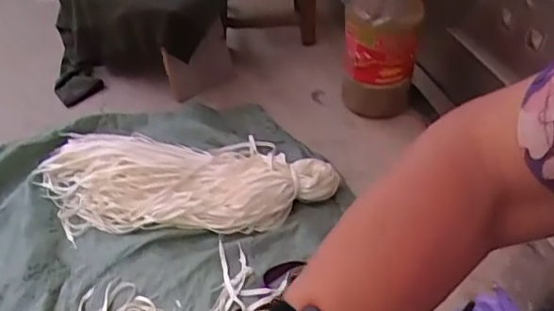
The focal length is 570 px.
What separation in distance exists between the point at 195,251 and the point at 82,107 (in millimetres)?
567

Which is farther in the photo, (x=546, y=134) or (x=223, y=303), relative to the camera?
(x=223, y=303)

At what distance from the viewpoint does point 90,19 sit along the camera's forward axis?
1.301m

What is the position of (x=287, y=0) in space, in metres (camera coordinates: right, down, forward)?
(0.036, -0.509, 1.858)

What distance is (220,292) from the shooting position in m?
0.905

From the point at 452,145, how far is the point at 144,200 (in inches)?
31.36

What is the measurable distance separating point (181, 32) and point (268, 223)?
45.8 centimetres

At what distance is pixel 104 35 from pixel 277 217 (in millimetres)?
668

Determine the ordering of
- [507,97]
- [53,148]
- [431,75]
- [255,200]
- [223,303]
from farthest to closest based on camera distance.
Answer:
[431,75] → [53,148] → [255,200] → [223,303] → [507,97]

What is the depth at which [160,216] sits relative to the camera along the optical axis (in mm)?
996

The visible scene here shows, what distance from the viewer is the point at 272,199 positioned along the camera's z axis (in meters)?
1.017

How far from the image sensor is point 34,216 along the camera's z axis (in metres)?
1.024

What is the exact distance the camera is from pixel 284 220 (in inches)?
40.27

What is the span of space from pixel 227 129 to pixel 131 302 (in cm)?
46.3

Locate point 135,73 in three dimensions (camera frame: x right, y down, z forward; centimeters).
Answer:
(-37.0, -21.3, 147.5)

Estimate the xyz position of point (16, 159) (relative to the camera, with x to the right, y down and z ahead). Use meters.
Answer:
(-0.498, 0.008, 1.081)

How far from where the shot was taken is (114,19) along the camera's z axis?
1.295 m

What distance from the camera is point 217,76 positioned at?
1.373 metres

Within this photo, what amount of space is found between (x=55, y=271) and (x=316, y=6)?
3.771ft

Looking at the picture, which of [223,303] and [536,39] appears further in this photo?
[536,39]

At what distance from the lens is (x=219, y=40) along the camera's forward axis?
1.402 meters

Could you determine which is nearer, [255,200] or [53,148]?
[255,200]

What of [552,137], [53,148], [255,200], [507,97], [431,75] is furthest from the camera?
[431,75]
